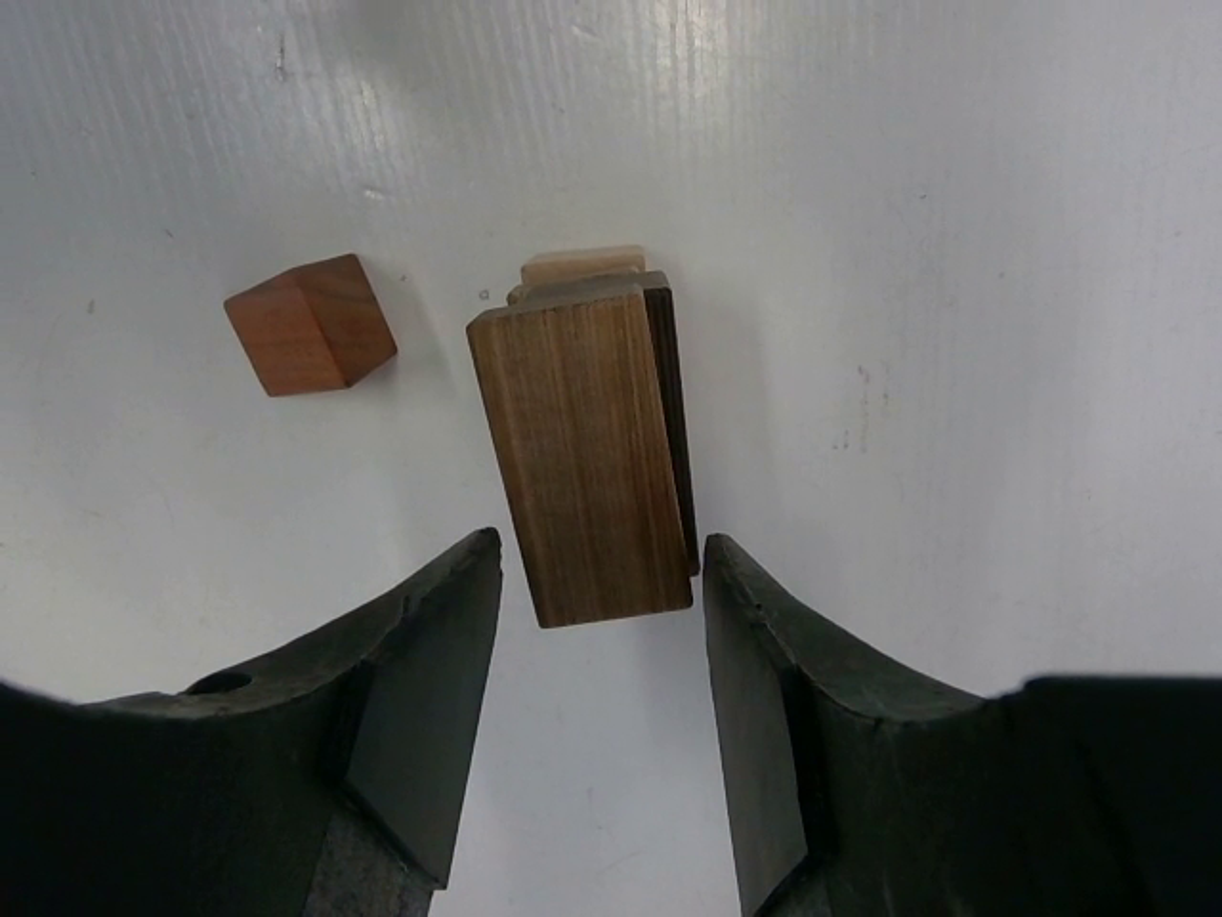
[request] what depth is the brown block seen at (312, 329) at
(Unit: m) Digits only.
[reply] 0.173
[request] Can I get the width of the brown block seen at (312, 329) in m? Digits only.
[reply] 0.040
